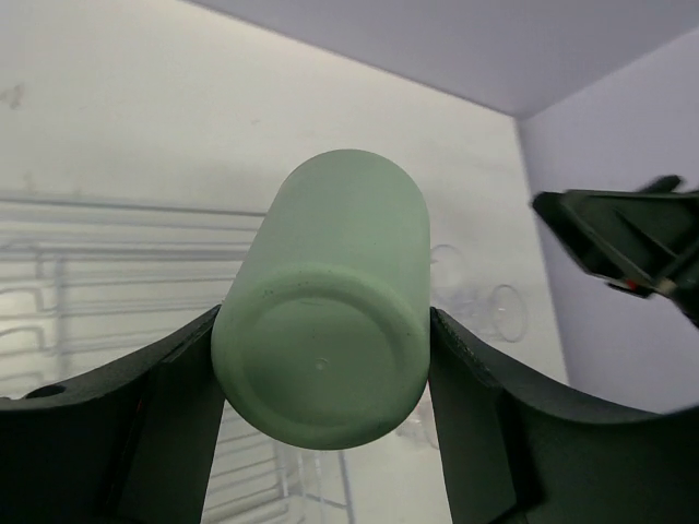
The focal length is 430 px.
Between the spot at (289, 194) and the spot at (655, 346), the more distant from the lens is the spot at (655, 346).
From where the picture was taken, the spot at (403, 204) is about 0.15 meters away.
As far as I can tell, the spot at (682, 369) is 0.71 meters from the camera.
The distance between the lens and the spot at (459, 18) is 0.61 meters.
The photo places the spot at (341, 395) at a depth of 0.12 meters.
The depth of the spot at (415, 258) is 0.13 meters.
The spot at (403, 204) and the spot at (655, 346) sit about 0.81 meters from each other.
